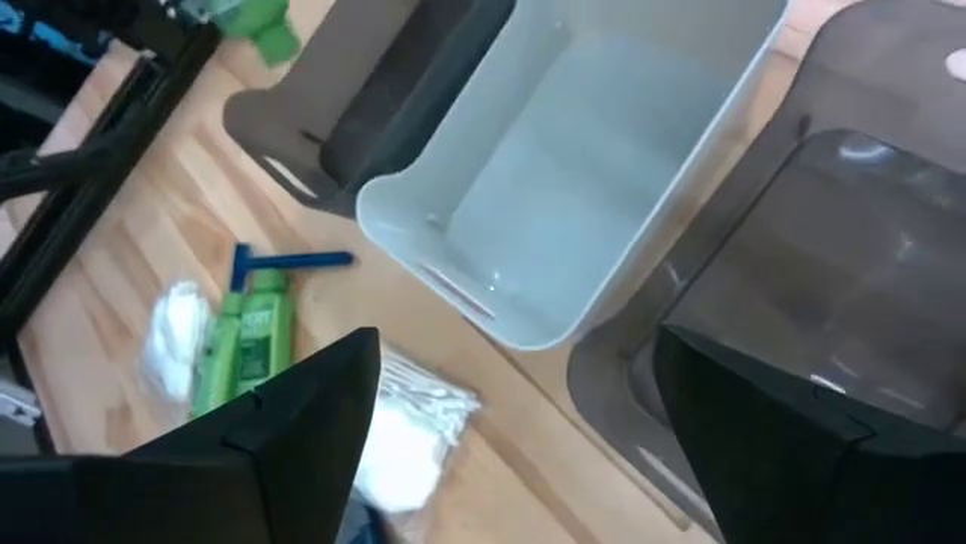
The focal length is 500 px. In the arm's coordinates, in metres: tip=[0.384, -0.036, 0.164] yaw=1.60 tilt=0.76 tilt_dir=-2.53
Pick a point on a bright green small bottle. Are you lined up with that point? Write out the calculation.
Bright green small bottle: pixel (263, 360)
Spot straight below the gripper: (654, 380)
Offset right in the picture ≈ -0.251 m
Offset up in the picture ≈ 0.015 m
Picture right, in the arm's axes = (cos(yaw), sin(yaw)) = (cos(1.60), sin(1.60)) = (-0.029, 1.000)
Picture up, in the arm's axes = (-sin(yaw), cos(yaw)) = (-1.000, -0.029)
Move = offset right × picture right + offset up × picture up = -0.251 × (-0.029, 1.000) + 0.015 × (-1.000, -0.029) = (-0.008, -0.251) m
New position = tip + move = (0.384, -0.036) + (-0.008, -0.251) = (0.376, -0.287) m
Length of the move = √((-0.008)² + (-0.251)²) = 0.251 m
Lined up (within 0.02 m)? 0.251 ≥ 0.02, so no
